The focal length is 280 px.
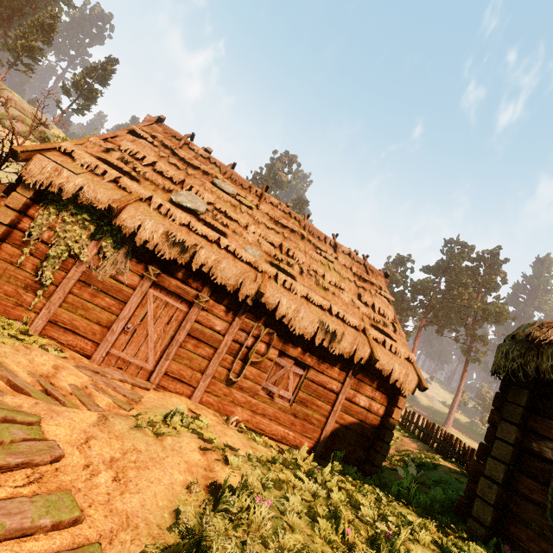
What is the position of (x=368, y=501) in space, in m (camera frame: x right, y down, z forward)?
(1.57, 3.84, 4.72)

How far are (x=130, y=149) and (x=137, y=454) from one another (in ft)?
27.3

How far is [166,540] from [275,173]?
244ft

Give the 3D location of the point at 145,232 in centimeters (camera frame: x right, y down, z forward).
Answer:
(-319, -106, 674)

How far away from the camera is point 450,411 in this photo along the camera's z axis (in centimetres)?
5009

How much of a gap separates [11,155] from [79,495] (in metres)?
6.78

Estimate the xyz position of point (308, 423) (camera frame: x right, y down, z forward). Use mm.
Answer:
(960, 4367, 8195)

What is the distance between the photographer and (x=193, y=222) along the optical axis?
7.62 meters

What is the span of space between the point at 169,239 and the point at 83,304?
2.54 meters

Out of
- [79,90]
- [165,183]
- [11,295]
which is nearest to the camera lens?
[11,295]

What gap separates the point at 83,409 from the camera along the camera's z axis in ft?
13.5

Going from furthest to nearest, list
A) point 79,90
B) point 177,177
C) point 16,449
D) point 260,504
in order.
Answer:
1. point 79,90
2. point 177,177
3. point 260,504
4. point 16,449

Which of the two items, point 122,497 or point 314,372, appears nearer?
point 122,497

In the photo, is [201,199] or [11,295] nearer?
[11,295]

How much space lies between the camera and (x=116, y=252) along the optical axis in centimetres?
688

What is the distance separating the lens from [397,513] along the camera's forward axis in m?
4.90

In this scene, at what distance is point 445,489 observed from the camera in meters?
7.43

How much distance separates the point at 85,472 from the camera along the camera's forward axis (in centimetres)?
272

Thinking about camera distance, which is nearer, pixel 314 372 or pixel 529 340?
pixel 529 340

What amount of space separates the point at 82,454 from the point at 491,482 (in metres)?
6.59

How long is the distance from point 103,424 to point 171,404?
2.78m

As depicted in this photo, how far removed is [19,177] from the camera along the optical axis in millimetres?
6395

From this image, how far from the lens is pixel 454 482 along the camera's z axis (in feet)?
29.5
